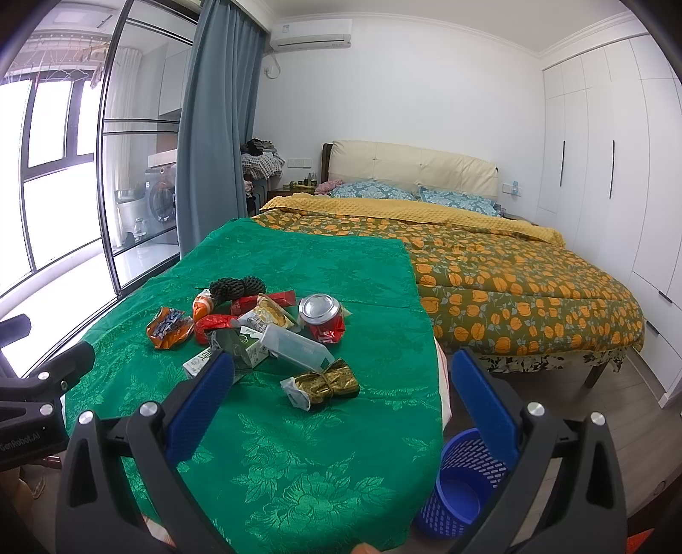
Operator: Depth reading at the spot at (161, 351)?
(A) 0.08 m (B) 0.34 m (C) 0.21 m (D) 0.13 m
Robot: (B) 0.34 m
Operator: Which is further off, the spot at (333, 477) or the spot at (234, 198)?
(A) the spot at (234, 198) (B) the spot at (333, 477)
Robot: (A) the spot at (234, 198)
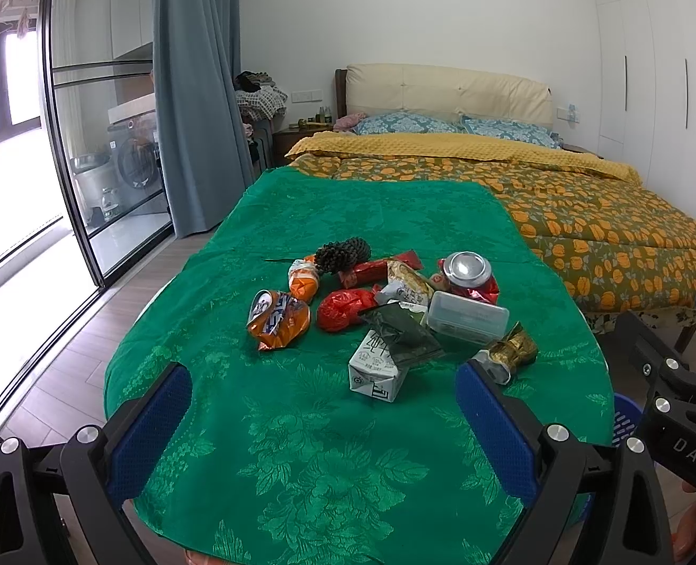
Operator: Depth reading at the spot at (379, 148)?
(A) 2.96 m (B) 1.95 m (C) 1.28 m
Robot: (C) 1.28 m
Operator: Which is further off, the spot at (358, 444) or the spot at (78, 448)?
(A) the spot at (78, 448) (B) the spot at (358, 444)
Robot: (B) the spot at (358, 444)
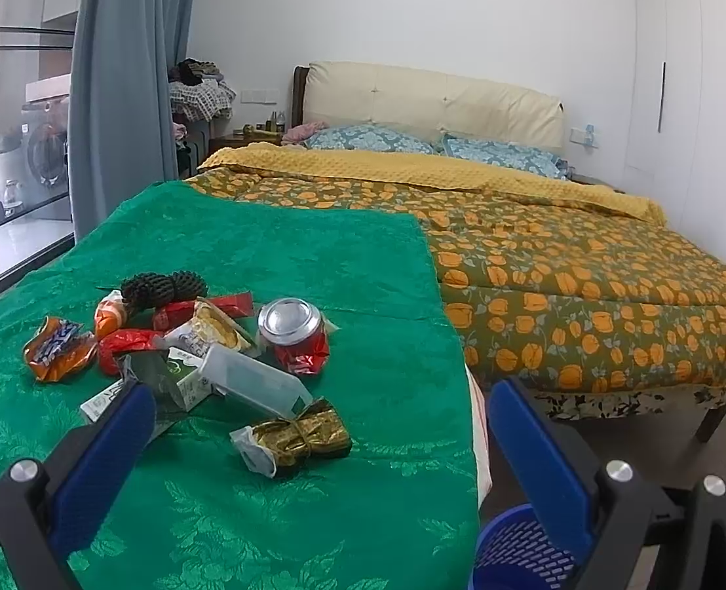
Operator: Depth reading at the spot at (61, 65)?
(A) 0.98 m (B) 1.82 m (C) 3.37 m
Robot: (B) 1.82 m
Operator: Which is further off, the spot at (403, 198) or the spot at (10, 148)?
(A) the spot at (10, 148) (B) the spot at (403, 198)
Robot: (A) the spot at (10, 148)
